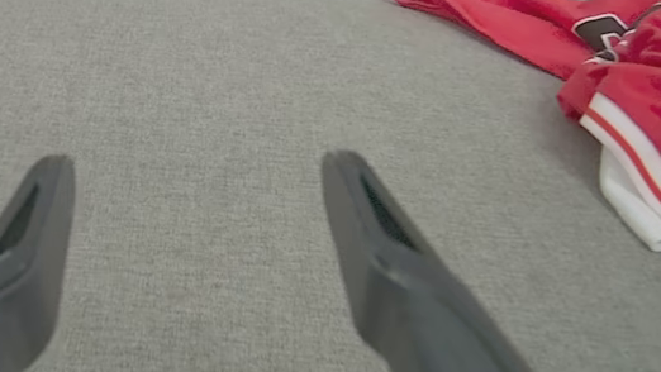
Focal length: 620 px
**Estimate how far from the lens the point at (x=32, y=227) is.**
approx. 3in

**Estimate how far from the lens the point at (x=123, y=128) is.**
approx. 11in

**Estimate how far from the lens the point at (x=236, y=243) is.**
approx. 10in

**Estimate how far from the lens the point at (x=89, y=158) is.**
approx. 10in

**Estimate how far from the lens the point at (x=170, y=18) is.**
approx. 15in

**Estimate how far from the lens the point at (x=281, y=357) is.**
approx. 9in

